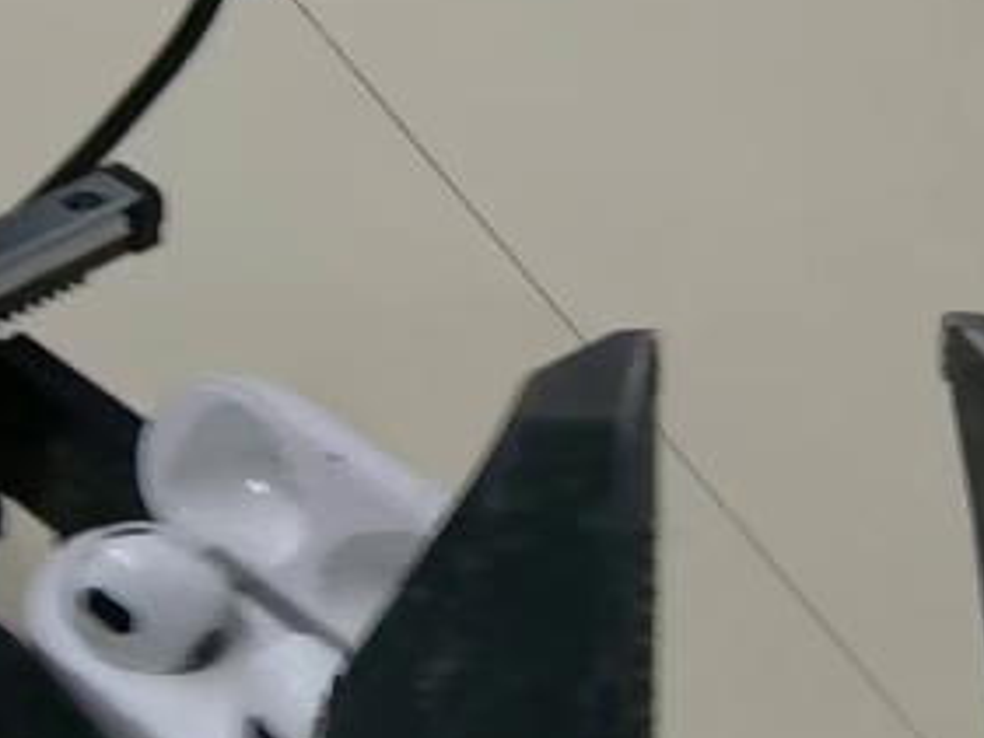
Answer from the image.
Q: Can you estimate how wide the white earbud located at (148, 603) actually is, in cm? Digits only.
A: 1.8
